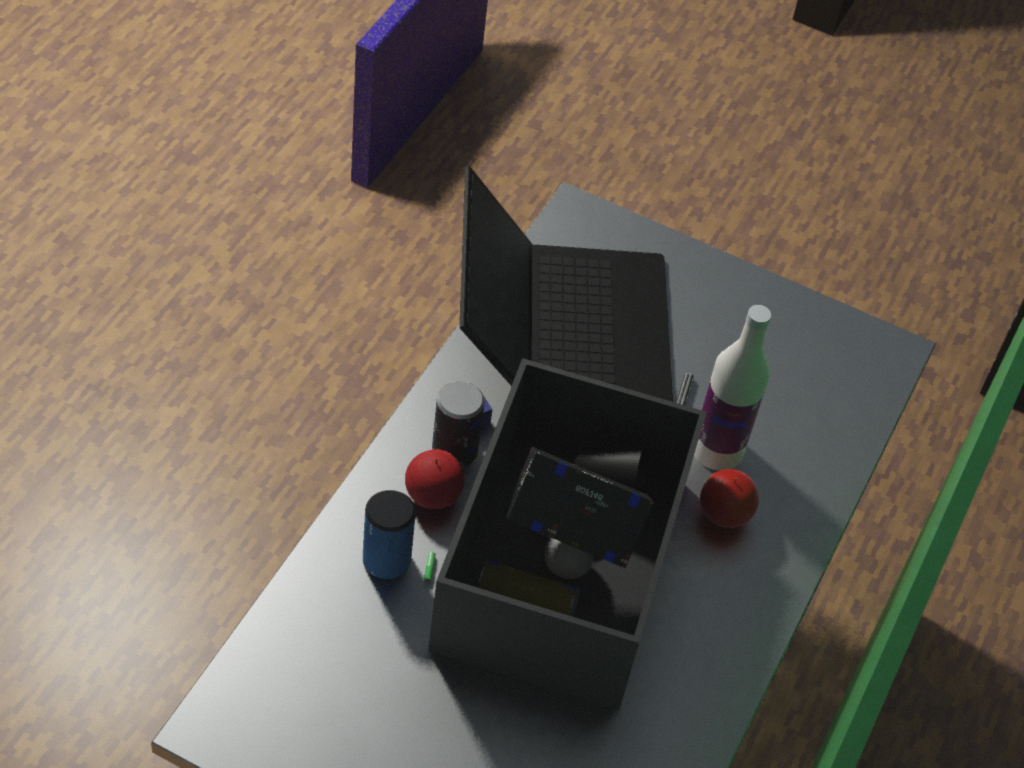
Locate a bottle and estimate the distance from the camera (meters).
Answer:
(735,395), 2.464 meters

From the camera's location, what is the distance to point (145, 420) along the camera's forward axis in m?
3.380

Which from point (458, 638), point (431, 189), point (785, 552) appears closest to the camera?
point (458, 638)

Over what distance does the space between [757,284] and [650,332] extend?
21.5 centimetres

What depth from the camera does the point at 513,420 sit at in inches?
98.82

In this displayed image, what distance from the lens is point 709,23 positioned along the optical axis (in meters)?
4.251

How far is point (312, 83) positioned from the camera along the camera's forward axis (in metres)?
3.994

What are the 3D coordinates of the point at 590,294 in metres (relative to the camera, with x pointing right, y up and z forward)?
(0.120, 0.137, 2.768)

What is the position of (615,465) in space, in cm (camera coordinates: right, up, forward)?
(14.1, -11.1, 246.5)

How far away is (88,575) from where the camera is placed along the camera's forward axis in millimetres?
3160

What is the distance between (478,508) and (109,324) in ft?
4.493

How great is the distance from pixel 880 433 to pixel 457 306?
1182 millimetres

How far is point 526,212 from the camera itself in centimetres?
381.0

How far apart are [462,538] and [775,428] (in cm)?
58.1

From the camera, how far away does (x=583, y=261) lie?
280.9cm

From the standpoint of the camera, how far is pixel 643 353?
8.876 feet

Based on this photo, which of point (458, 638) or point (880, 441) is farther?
point (880, 441)

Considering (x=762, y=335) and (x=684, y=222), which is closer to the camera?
(x=762, y=335)

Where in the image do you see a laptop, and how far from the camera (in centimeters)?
[561,302], 275.3 centimeters
